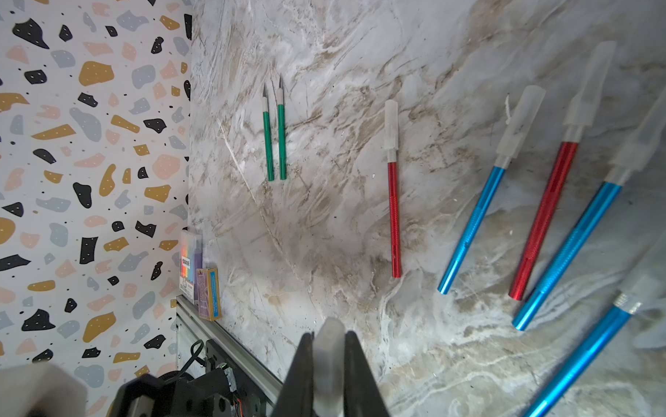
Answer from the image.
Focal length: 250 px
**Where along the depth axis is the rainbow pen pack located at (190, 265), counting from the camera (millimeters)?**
approximately 527 millimeters

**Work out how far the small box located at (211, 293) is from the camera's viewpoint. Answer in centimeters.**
approximately 46.6 centimeters

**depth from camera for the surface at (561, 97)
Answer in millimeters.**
approximately 149 millimeters

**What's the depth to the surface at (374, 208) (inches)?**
approximately 9.3 inches

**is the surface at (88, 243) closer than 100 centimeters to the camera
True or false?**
true

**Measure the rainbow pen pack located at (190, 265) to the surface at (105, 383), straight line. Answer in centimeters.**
approximately 32.8 centimeters

